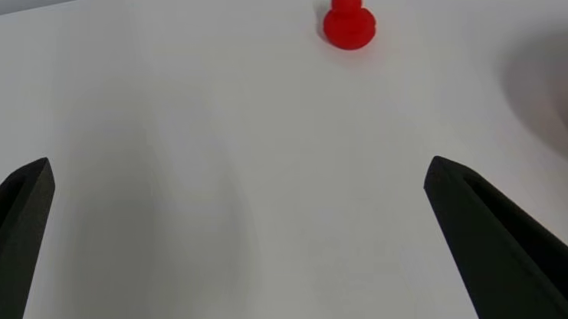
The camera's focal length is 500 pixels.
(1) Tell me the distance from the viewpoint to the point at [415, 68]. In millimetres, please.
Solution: approx. 460 millimetres
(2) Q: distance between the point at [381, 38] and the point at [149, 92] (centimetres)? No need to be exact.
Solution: approx. 22 centimetres
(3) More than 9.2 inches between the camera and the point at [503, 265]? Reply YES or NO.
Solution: NO
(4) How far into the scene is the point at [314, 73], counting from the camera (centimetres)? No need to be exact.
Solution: approx. 45 centimetres
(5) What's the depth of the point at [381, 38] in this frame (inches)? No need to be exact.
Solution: approx. 19 inches
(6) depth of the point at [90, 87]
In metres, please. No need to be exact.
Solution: approx. 0.44 metres
